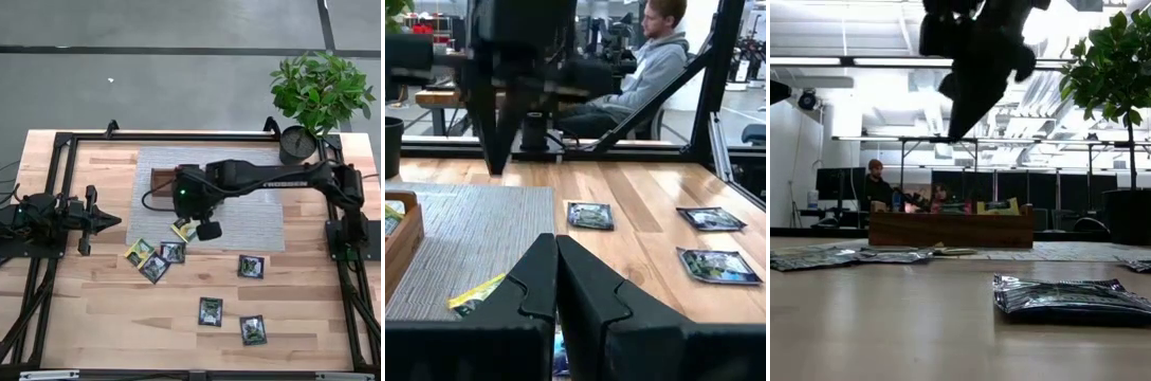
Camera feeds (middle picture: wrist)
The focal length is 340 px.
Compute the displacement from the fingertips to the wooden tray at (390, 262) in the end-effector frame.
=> 15.0 centimetres left, 12.8 centimetres down and 20.2 centimetres forward
